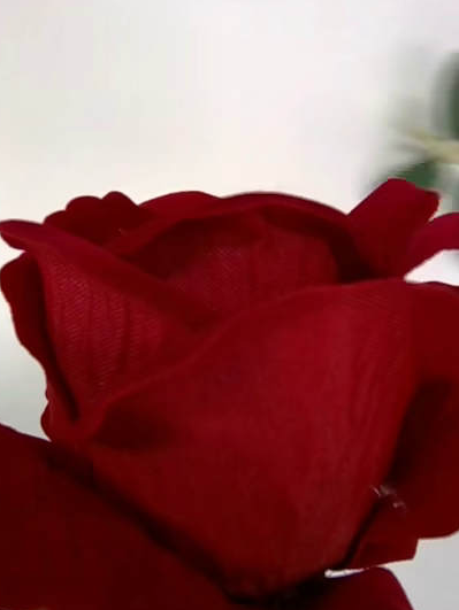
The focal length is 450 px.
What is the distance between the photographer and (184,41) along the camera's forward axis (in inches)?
11.34

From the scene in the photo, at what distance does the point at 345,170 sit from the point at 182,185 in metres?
0.102

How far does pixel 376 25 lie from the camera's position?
0.274m

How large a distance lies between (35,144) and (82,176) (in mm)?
41

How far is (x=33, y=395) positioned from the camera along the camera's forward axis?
1.002 ft

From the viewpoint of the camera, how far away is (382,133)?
27.4 cm

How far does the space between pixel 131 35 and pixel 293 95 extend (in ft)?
0.373

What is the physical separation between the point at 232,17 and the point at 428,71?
124 millimetres

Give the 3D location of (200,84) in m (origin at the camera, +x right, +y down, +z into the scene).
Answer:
(-0.018, -0.140, 0.287)

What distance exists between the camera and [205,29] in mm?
286

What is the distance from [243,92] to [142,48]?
73 millimetres

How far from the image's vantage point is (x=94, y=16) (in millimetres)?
295

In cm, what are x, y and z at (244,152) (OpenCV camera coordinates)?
(0.9, -9.6, 28.5)

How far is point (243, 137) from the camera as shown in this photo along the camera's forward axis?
0.934 feet

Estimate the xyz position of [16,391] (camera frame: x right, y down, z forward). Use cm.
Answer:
(-14.7, 6.0, 30.7)

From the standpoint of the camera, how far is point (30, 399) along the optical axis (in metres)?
0.306

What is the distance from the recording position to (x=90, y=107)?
296 millimetres

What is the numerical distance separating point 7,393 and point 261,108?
0.255m
